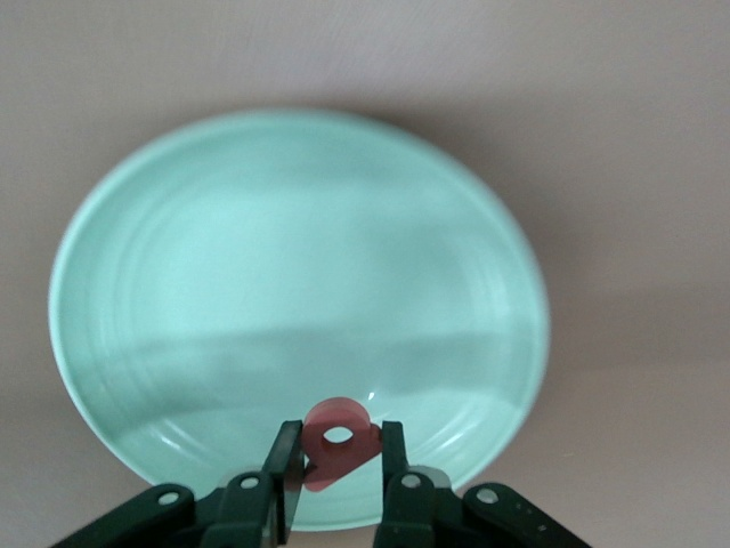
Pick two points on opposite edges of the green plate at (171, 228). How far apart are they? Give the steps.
Physical size: about 18.8 cm
Edge pixels: (49, 310), (545, 294)
Size in pixels = sqrt((545 - 49)^2 + (310 - 294)^2) = 496 px
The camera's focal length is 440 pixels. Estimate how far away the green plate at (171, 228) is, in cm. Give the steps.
Distance = focal length * physical size / size in pixels = 440 * 18.8 / 496 = 16.7 cm
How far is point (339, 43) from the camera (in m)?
0.15
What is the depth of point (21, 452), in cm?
22.8
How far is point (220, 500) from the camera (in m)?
0.12
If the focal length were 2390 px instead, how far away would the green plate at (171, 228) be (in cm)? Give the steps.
Distance = focal length * physical size / size in pixels = 2390 * 18.8 / 496 = 90.6 cm
